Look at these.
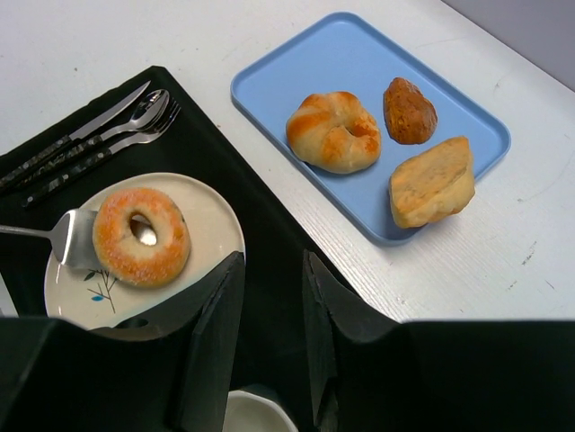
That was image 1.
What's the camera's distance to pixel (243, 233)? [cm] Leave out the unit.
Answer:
37.4
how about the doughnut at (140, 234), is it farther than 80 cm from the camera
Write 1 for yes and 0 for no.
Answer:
0
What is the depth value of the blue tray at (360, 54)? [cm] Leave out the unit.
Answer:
48.3
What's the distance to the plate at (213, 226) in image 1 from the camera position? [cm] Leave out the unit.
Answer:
37.7
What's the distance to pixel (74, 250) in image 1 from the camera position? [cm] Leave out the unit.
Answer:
33.6
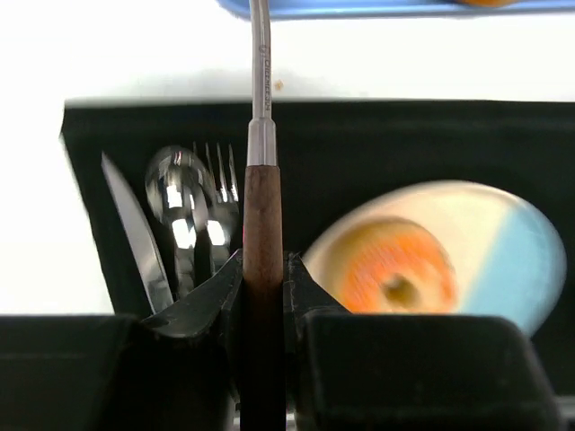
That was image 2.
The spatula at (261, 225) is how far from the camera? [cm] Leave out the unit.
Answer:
10.3
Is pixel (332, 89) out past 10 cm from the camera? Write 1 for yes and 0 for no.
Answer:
1
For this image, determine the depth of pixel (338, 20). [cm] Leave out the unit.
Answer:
19.3
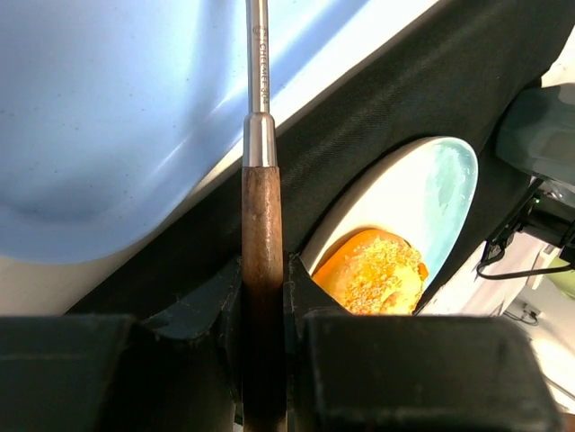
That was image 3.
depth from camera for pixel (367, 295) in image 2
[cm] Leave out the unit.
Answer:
22.3
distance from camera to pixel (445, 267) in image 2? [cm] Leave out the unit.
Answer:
22.8
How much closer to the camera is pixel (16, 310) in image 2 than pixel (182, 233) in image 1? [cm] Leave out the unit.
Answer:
8.4
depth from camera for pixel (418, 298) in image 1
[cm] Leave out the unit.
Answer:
35.4
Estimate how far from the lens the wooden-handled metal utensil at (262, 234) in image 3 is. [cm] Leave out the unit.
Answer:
10.0
